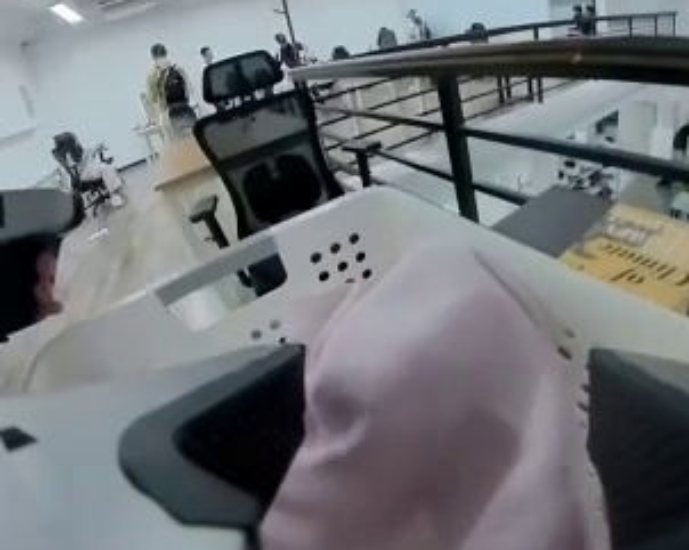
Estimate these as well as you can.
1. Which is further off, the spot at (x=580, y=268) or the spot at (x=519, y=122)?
The spot at (x=519, y=122).
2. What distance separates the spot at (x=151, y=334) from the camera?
22.7 cm.
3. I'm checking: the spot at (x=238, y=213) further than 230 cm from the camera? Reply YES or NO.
NO.
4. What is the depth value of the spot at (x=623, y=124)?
513.8 cm.
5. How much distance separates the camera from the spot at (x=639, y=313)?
10.0 cm.
